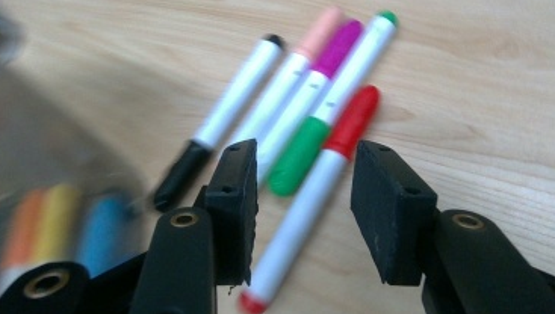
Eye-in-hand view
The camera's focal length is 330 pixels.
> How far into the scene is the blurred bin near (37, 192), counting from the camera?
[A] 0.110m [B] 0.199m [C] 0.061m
[B] 0.199m
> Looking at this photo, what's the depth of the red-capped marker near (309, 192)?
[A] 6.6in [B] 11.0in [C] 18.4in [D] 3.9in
[A] 6.6in
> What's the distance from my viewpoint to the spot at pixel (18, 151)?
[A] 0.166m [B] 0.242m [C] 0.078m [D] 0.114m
[B] 0.242m
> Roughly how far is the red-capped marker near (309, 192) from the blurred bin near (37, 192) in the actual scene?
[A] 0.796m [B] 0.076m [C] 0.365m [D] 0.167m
[D] 0.167m
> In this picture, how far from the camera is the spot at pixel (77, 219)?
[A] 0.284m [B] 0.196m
[B] 0.196m
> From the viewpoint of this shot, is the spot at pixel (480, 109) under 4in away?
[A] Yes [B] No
[B] No
